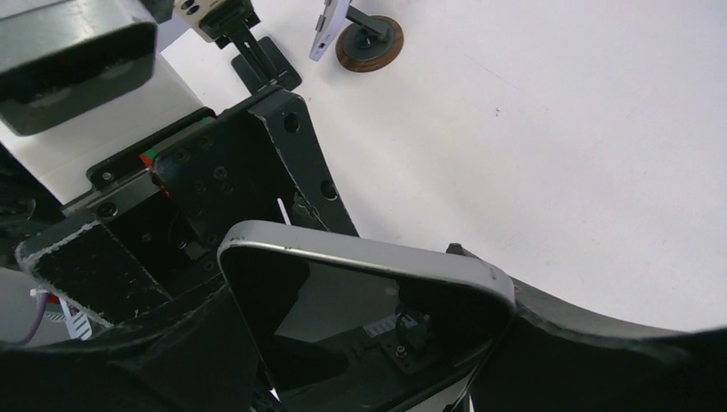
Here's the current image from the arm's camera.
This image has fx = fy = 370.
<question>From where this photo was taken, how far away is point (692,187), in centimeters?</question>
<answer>approx. 33.7 cm</answer>
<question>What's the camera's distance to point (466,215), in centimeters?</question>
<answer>approx. 38.2 cm</answer>
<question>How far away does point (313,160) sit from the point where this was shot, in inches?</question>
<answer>approx. 6.2 in</answer>
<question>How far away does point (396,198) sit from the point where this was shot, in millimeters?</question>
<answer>approx. 408 mm</answer>
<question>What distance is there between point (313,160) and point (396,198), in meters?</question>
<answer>approx. 0.257 m</answer>
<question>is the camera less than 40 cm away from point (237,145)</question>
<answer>yes</answer>
